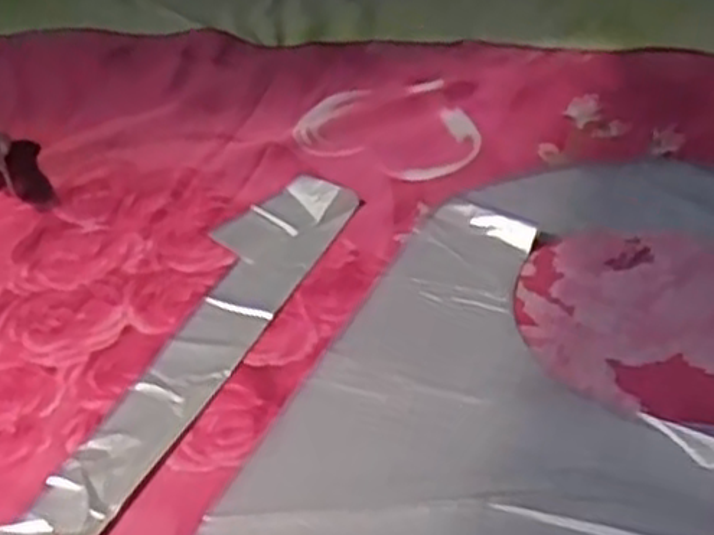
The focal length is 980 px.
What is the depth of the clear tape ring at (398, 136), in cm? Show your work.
Endpoints: (298, 146), (476, 124)
Physical size ≈ 12.3 cm
Size in pixels = √((476 − 298)² + (146 − 124)²) = 179 px
Depth = focal length × physical size / size in pixels = 980 × 12.3 / 179 = 67.3 cm
